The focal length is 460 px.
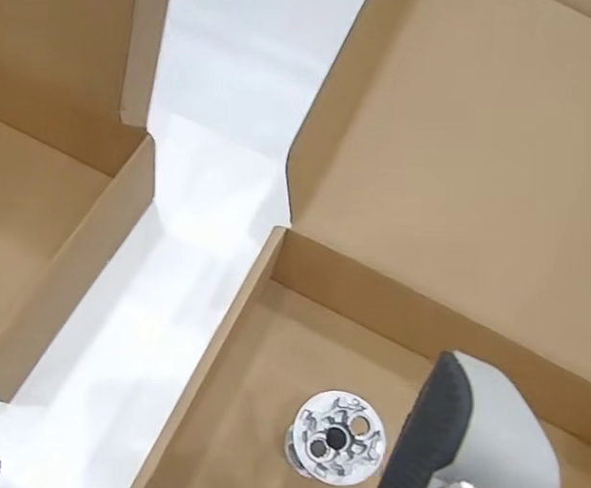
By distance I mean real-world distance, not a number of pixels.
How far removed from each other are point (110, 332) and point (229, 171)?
176mm

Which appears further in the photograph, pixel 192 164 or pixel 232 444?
pixel 192 164

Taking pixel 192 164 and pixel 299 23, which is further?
pixel 299 23

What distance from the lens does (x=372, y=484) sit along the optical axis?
0.307 meters

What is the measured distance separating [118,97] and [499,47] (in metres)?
0.239

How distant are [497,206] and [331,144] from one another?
11.1 cm

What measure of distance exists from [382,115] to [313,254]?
0.096 metres

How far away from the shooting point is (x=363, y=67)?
0.299 m

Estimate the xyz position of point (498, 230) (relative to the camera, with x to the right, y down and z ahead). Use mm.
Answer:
(126, -6, 313)

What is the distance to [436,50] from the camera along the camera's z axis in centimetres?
31.2

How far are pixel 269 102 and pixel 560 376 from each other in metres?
0.335

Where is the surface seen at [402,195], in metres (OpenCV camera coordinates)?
(0.066, -0.027, 0.312)

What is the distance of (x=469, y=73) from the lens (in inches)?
12.33

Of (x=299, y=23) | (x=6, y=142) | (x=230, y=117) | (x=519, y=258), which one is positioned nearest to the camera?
(x=519, y=258)

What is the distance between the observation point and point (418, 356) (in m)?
0.359

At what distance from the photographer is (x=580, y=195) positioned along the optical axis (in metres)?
0.314

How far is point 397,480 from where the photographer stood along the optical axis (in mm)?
90

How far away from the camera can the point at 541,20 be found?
31.4 cm

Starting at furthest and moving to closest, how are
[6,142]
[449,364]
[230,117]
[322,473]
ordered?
[230,117] → [6,142] → [322,473] → [449,364]

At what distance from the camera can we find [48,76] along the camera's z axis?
0.316 meters

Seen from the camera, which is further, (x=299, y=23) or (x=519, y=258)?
(x=299, y=23)

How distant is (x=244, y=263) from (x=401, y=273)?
126 mm

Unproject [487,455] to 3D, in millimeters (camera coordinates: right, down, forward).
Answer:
(34, 37, 80)
